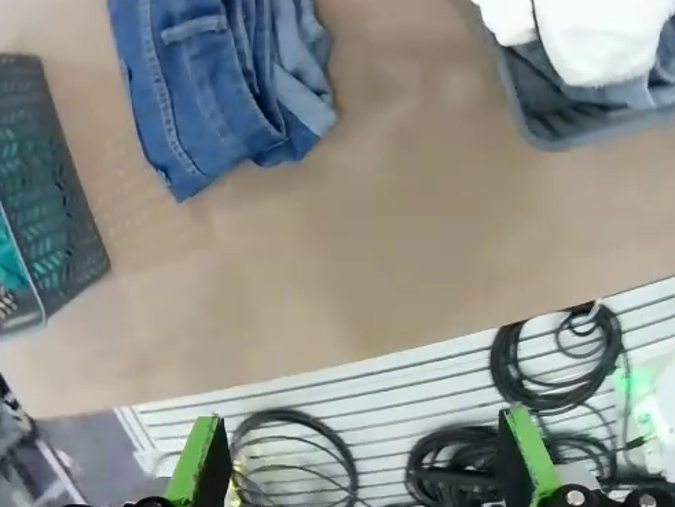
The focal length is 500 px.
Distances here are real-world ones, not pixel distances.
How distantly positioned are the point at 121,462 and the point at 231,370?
72.41 inches

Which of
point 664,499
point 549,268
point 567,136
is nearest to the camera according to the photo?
point 664,499

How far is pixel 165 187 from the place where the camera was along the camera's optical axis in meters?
0.48

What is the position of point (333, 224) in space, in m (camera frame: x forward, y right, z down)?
(0.461, -0.004, -0.027)

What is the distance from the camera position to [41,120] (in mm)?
460

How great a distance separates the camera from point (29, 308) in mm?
537

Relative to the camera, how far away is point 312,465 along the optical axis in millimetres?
753

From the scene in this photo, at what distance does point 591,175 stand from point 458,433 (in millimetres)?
429

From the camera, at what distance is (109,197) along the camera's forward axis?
1.656 ft

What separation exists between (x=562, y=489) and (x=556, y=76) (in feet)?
1.18

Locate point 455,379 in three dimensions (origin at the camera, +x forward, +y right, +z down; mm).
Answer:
(651, 161, 172)

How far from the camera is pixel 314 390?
0.70 meters

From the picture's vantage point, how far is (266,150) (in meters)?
0.41

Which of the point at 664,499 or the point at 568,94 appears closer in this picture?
the point at 664,499

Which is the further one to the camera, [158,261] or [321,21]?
[158,261]

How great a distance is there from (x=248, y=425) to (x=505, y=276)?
487 mm

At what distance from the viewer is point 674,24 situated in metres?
0.31

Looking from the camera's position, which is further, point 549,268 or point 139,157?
point 139,157

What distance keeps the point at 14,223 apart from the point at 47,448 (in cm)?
229.8

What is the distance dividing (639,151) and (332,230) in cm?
29.2

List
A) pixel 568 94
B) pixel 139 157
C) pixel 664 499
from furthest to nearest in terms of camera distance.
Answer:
1. pixel 139 157
2. pixel 568 94
3. pixel 664 499

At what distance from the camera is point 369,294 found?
0.48 metres

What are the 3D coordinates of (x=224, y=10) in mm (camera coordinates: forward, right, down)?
(371, -94, -201)
